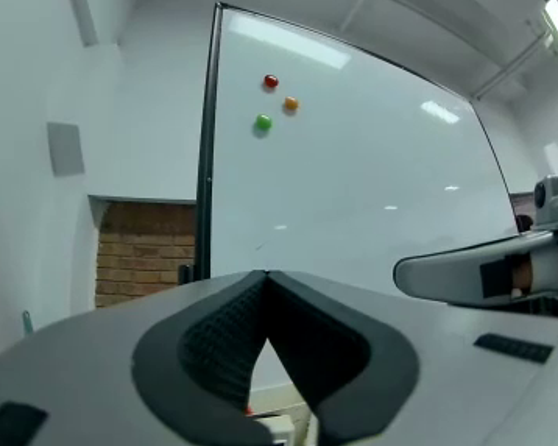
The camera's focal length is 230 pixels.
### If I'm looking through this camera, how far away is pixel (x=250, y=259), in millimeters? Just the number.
321

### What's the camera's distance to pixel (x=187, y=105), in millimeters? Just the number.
1047

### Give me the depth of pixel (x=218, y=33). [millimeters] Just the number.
365

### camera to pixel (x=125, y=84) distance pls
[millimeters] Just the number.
927

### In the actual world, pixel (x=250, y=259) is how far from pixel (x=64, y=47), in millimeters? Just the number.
1131

